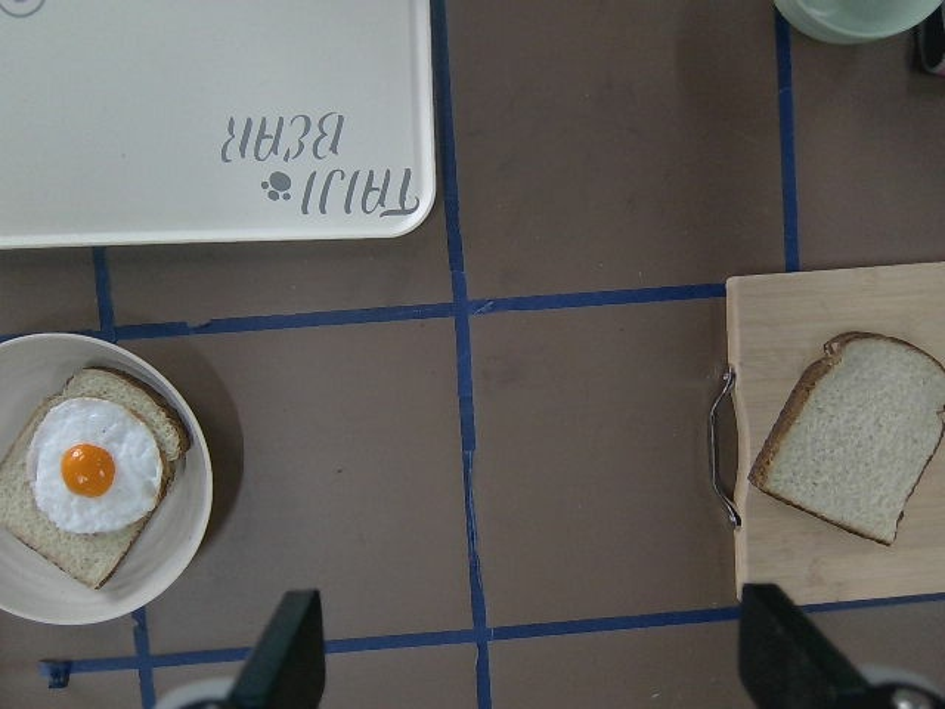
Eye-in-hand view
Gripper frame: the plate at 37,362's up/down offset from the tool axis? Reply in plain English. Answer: Looking through the wrist camera, the vertical separation between the gripper's forward line and the plate at 37,362 is 0.019 metres up.
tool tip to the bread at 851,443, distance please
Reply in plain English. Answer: Right now, the bread at 851,443 is 0.394 metres from the gripper tips.
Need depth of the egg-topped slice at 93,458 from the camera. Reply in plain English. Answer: The camera is separated from the egg-topped slice at 93,458 by 0.452 metres.
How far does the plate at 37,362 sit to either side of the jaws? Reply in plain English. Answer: The lateral offset of the plate at 37,362 from the gripper fingertips is 0.308 metres left.
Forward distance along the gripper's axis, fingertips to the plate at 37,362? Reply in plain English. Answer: Along the gripper's pointing direction, the plate at 37,362 lies ahead of the fingertips by 0.304 metres.
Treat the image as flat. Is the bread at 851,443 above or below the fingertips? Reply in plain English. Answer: In the image, the bread at 851,443 is above the fingertips.
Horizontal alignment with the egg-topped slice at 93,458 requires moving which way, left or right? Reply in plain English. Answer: Compared with the jaws, the egg-topped slice at 93,458 is off to the left.
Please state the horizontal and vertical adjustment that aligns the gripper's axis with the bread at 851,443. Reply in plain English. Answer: The alignment correction needed for the bread at 851,443 in the gripper's own frame is 0.244 metres right and 0.037 metres down.
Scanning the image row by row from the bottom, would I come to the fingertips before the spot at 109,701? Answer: No.
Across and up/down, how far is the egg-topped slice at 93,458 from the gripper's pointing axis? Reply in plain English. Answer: The in-plane displacement from the gripper axis to the egg-topped slice at 93,458 amounts to 0.264 metres left and 0.043 metres down.
